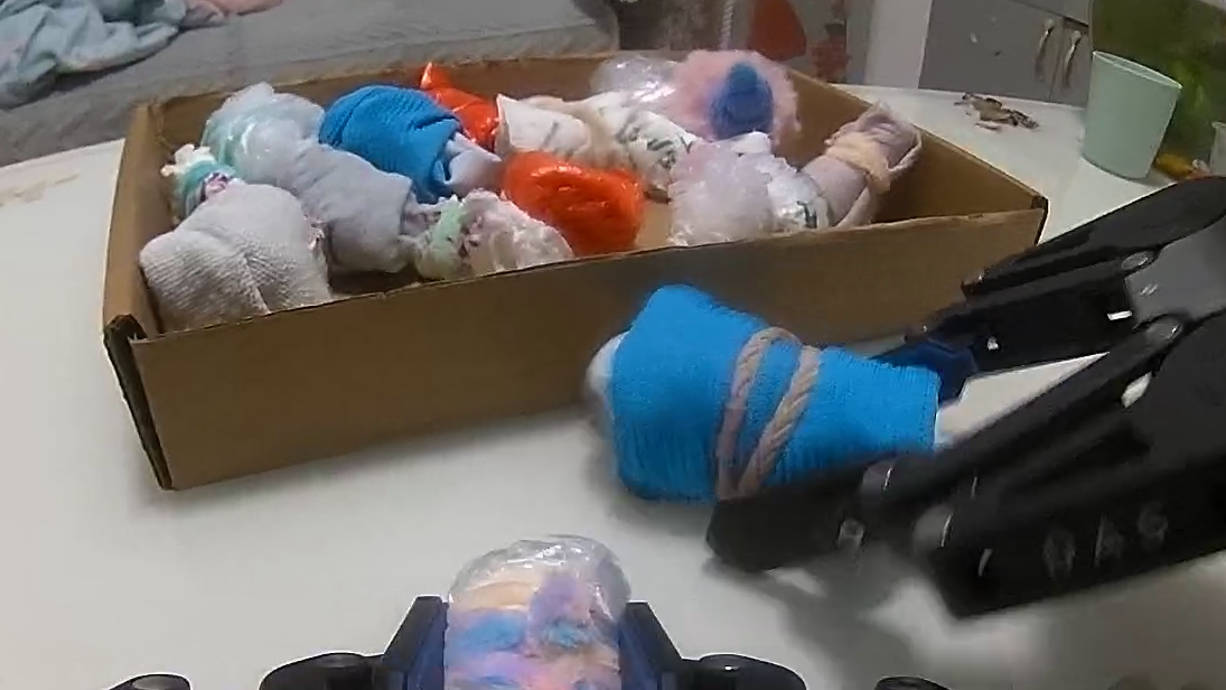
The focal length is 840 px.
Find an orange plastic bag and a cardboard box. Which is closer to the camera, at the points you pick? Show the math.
Orange plastic bag: pixel (593, 207), depth ≈ 27.5 cm
Cardboard box: pixel (382, 364), depth ≈ 20.5 cm
Compare the depths: 20.5 < 27.5
Closer: cardboard box
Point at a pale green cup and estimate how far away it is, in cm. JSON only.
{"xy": [1129, 96], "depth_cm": 45.4}
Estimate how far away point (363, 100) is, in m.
0.327
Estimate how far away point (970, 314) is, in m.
0.183
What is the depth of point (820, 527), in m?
0.161
